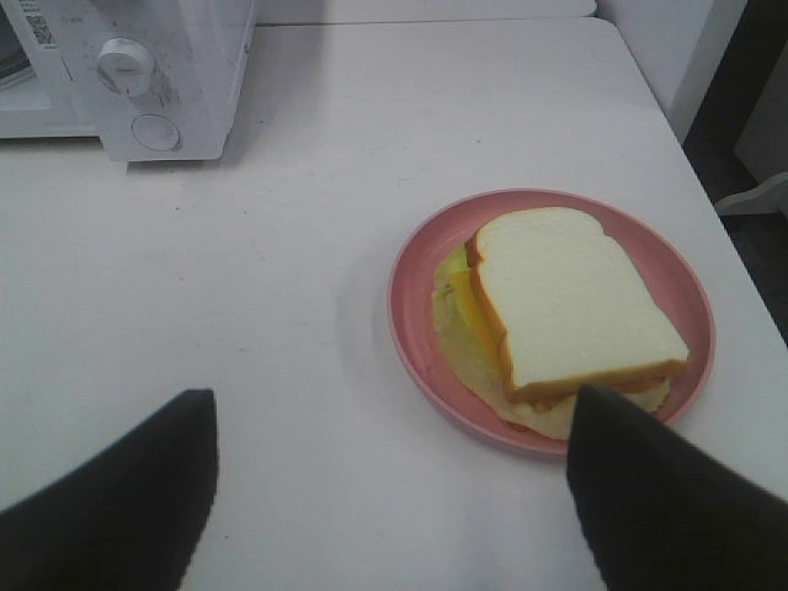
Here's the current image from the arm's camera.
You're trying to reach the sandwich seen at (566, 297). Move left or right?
right
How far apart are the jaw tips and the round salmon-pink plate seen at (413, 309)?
29.6cm
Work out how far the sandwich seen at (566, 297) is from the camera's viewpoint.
37.2cm
